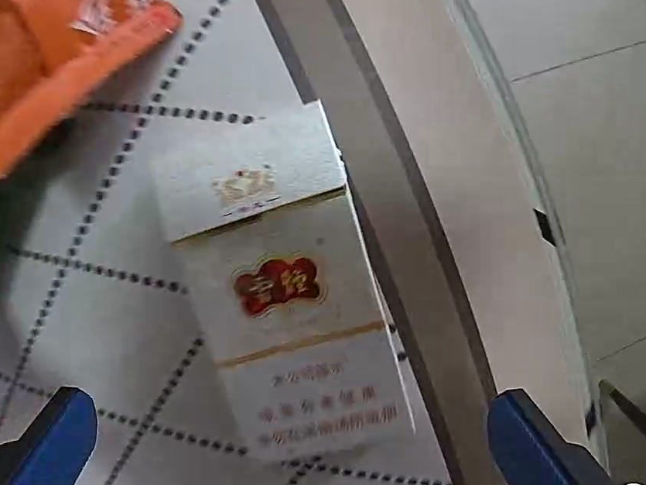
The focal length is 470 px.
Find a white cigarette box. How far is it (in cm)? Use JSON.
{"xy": [257, 214], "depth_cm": 14.3}
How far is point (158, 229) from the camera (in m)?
0.16
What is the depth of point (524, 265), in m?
0.14
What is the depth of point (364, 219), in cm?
14.6
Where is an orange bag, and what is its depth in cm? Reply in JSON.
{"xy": [21, 35], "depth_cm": 10.3}
